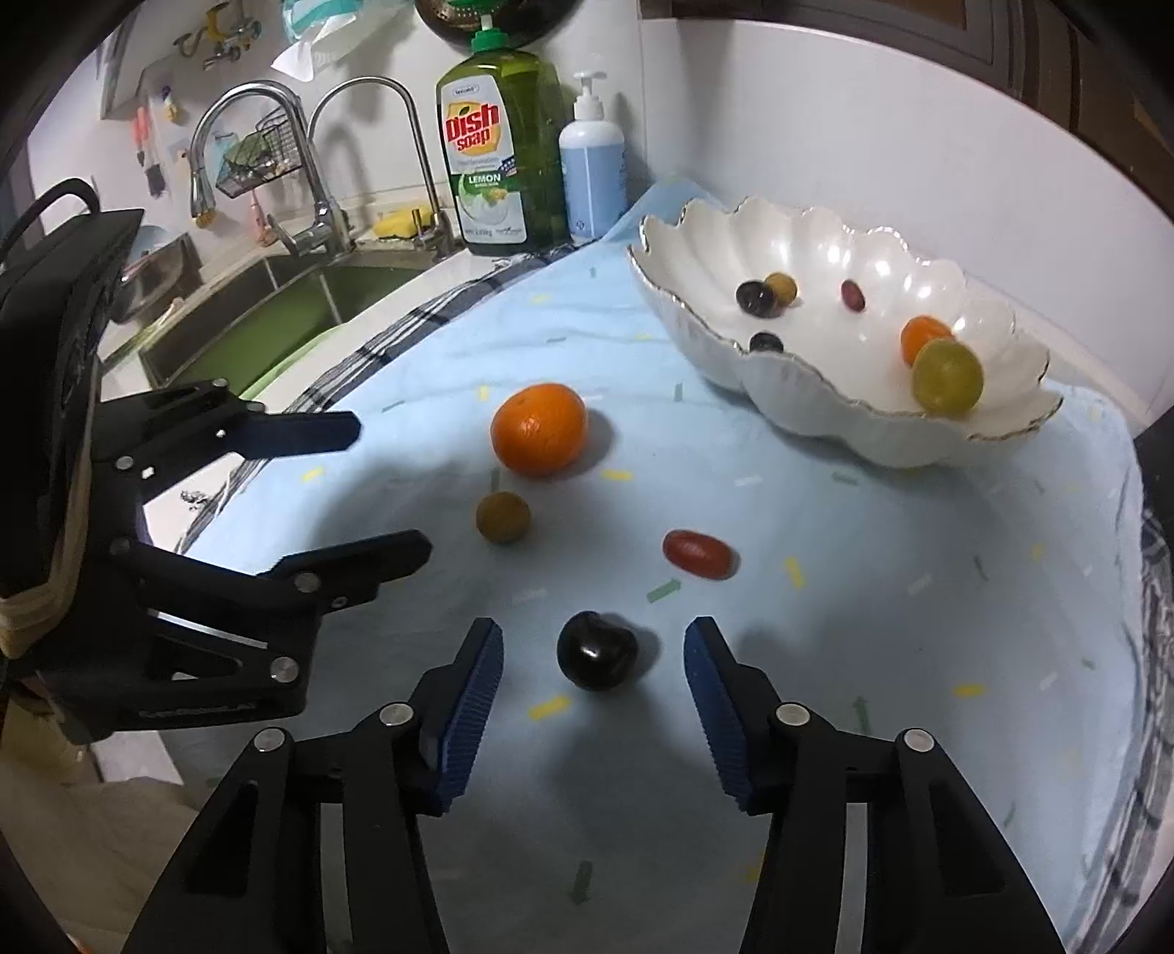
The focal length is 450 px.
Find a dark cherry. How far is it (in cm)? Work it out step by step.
Position in the image: (596, 652)
Edge pixels: (559, 635), (632, 673)
Size in the image = √((632 - 559)² + (673 - 635)²) = 82 px
Real size ≈ 2.8 cm
Depth = focal length · real size / size in the image = 450 · 2.8 / 82 = 15.4 cm
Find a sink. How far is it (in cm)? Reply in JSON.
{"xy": [293, 315], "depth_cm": 57.0}
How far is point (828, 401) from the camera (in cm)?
15.3
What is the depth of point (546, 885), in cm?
10.8
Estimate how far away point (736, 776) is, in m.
0.071
